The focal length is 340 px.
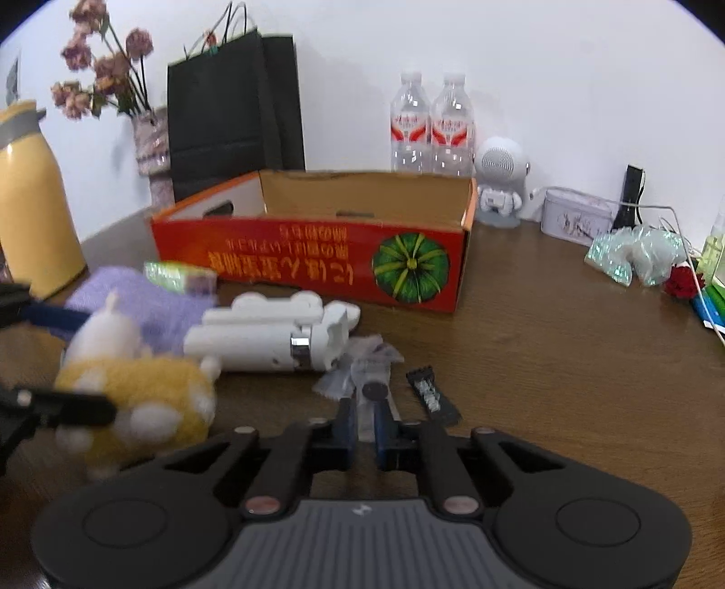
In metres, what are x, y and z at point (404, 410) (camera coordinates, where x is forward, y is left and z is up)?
(0.184, -0.022, -0.047)

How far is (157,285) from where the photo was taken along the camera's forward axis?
0.259 meters

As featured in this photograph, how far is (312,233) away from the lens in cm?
24.9

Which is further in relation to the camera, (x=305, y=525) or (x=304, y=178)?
(x=304, y=178)

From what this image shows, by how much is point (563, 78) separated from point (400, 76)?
26.1cm

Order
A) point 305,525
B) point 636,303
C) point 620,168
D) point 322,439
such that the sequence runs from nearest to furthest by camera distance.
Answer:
1. point 305,525
2. point 322,439
3. point 636,303
4. point 620,168

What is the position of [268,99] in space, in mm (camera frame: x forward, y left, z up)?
(431, 152, 359)

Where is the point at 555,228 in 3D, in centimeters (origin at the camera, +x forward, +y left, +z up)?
(41.9, -27.5, 14.2)

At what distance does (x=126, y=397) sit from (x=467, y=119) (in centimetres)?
50.0

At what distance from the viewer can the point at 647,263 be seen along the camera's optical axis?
29.3cm

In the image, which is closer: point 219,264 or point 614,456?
point 614,456

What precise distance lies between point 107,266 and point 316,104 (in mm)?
441

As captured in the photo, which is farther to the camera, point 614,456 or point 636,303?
point 636,303

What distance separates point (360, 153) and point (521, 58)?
324mm

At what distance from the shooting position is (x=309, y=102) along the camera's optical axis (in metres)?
0.504

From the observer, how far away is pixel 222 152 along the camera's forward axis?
19.22 inches

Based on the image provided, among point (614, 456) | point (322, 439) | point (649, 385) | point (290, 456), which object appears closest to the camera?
point (290, 456)

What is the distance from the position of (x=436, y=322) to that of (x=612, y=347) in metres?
0.150

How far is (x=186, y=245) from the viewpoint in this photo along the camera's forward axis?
0.296 meters

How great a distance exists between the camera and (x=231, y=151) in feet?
1.584

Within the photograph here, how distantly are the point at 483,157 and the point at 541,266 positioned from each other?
18.6 centimetres

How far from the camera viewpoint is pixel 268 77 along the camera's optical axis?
1.367 feet

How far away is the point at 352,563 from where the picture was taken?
41 millimetres
